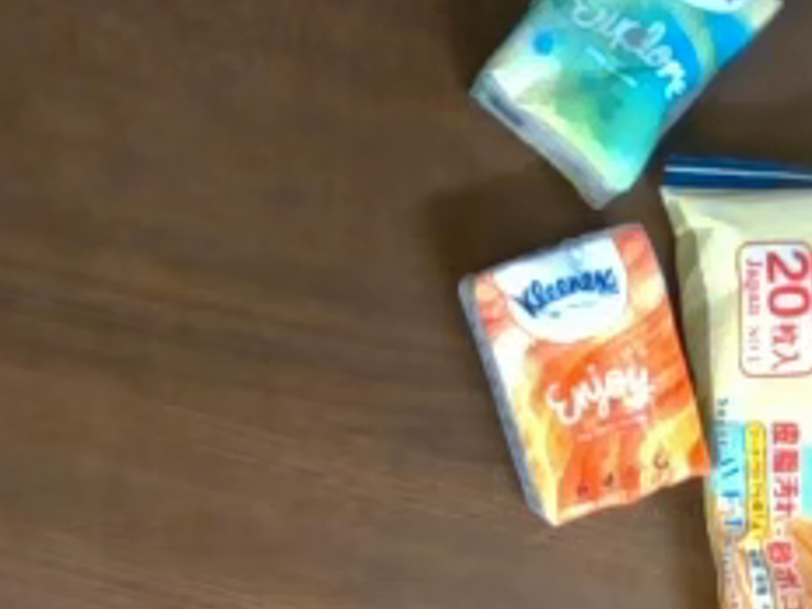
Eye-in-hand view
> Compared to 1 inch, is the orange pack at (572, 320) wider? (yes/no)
Yes
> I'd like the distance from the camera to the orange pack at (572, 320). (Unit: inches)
12.2
